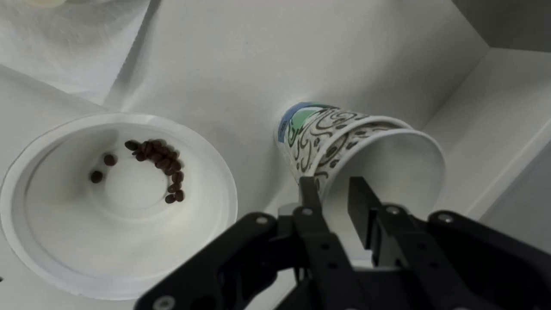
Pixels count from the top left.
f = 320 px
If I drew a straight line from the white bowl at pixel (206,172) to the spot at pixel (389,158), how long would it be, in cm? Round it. 14 cm
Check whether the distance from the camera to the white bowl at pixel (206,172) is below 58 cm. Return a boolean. true
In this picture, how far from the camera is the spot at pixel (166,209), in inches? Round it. 12 in
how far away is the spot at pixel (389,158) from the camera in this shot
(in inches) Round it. 9 in
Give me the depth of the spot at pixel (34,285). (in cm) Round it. 28 cm
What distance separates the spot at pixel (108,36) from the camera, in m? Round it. 0.22 m
